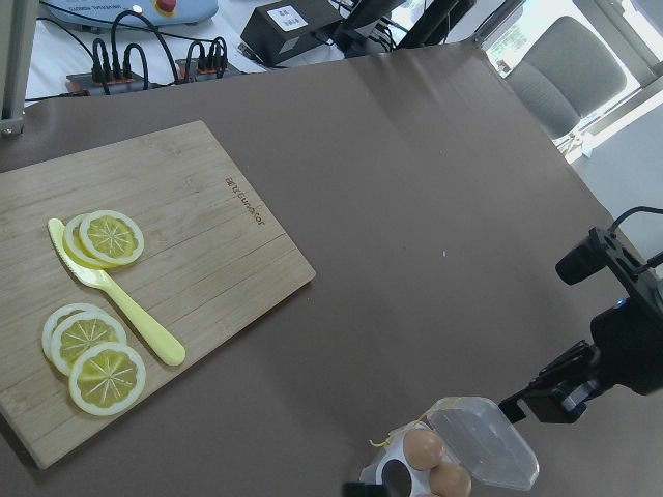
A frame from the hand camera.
1. What gripper opening do I need for the egg at pixel column 422, row 444 (millimeters)? Digits only.
42
2. Find the depth of the egg at pixel column 422, row 444. (Unit: millimeters) Digits only.
504
